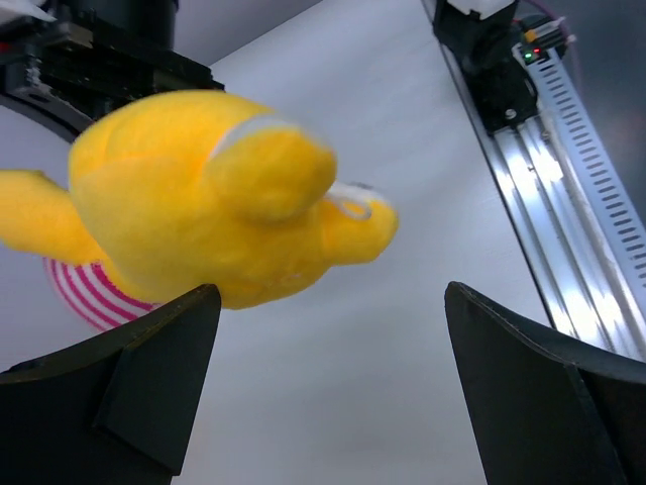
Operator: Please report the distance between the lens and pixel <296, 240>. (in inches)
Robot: Pixel <296, 240> sits about 5.6 in away.
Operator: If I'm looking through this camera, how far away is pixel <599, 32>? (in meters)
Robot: 0.513 m, roughly.
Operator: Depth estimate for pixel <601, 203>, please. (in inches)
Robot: Pixel <601, 203> sits about 18.9 in away.
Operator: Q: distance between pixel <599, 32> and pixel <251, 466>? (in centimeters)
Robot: About 78.2 cm apart.
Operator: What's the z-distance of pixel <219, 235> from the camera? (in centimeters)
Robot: Depth: 13.4 cm.
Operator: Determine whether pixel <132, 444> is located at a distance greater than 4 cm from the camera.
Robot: yes
